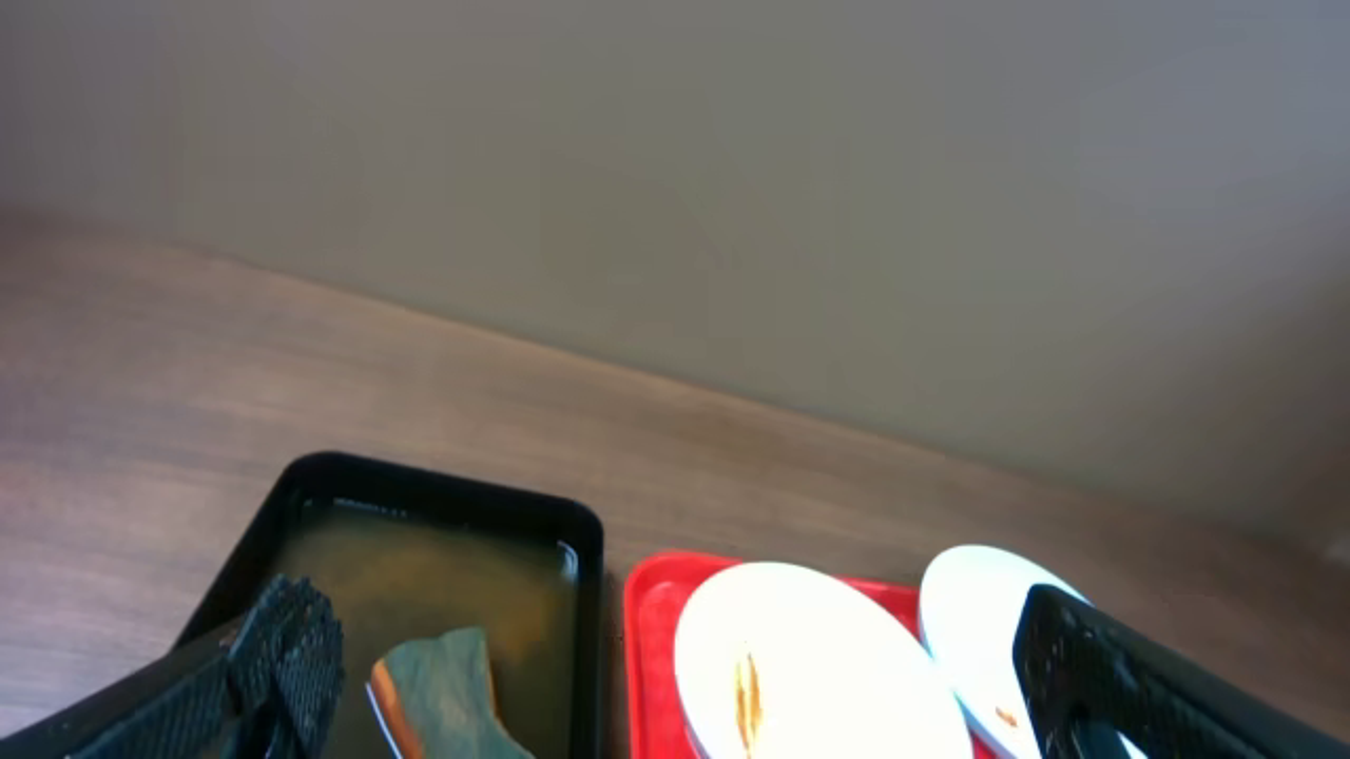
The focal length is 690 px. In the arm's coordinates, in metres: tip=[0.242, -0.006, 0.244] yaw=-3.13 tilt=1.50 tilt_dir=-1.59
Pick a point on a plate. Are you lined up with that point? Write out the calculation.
Plate: at (785, 635)
Spot straight below the gripper: below the image
Error right in the image ≈ 0.162 m
Error up in the image ≈ 0.235 m
Image right, in the arm's axes = (cos(yaw), sin(yaw)) = (cos(-3.13), sin(-3.13)) = (-1.000, -0.012)
Image up, in the arm's axes = (-sin(yaw), cos(yaw)) = (0.012, -1.000)
Move = error right × image right + error up × image up = 0.162 × (-1.000, -0.012) + 0.235 × (0.012, -1.000) = (-0.159, -0.237) m
Target = tip + move = (0.242, -0.006) + (-0.159, -0.237) = (0.083, -0.243) m
Distance to move = √((-0.159)² + (-0.237)²) = 0.285 m
Lined up (within 0.02 m)? 0.285 ≥ 0.02, so no
